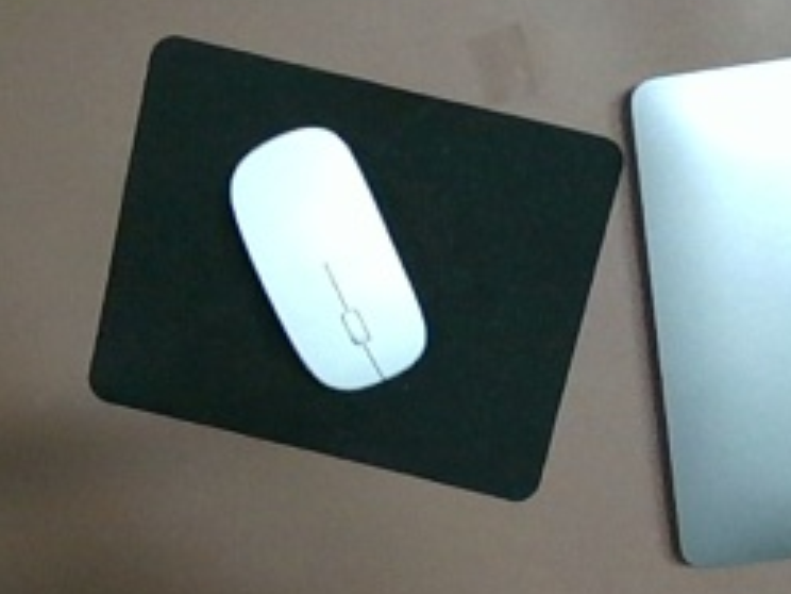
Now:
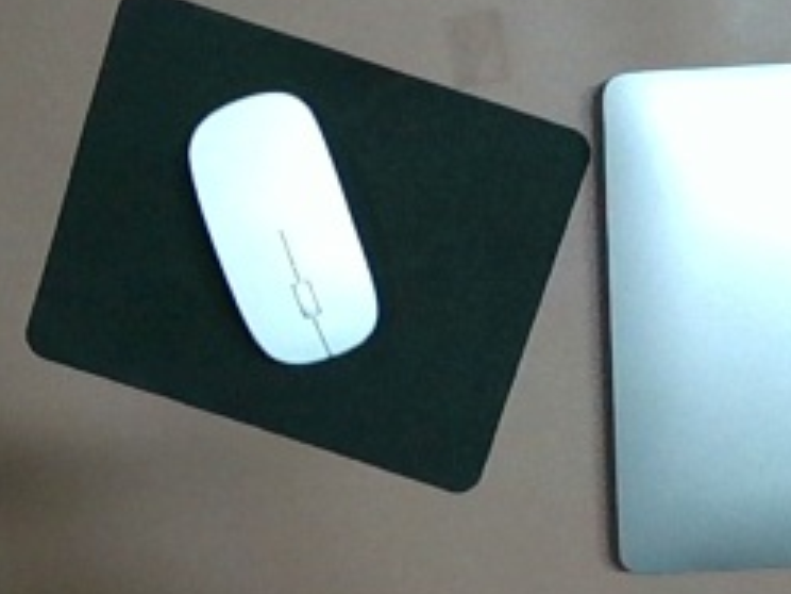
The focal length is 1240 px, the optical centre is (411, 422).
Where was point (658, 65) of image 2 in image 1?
[685, 67]
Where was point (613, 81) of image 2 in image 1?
[641, 87]
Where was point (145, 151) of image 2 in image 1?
[188, 195]
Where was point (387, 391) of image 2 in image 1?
[441, 409]
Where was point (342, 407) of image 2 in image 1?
[399, 427]
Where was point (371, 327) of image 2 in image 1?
[421, 348]
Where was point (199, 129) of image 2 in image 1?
[238, 170]
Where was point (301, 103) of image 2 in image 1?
[335, 136]
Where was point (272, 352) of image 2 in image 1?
[327, 381]
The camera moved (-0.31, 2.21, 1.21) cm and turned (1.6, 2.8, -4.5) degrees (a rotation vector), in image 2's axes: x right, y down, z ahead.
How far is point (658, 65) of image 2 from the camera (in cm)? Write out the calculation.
Same point in image 1: (685, 67)
Lens distortion: small
Without the rotation = (685, 67) rotated by (-1.6, -2.8, 4.5) degrees = (645, 127)
Disparity in y = 127 - 65 = 62 px
Pixels from centre = 127 - 422 = -295 px
Depth = (focal length × move down - pixels from centre × move ahead) / disparity = (1240 × 2.21 - (-295) × 1.21) / 62 = (2740.4 - (-356.95)) / 62 = 3097.35 / 62 = 50.0 cm
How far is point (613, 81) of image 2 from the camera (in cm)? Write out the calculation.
Same point in image 1: (641, 87)
Lens distortion: small
Without the rotation = (641, 87) rotated by (-1.6, -2.8, 4.5) degrees = (601, 143)
Disparity in y = 143 - 81 = 62 px
Pixels from centre = 143 - 422 = -279 px
Depth = (focal length × move down - pixels from centre × move ahead) / disparity = (1240 × 2.21 - (-279) × 1.21) / 62 = (2740.4 - (-337.59)) / 62 = 3077.99 / 62 = 49.6 cm
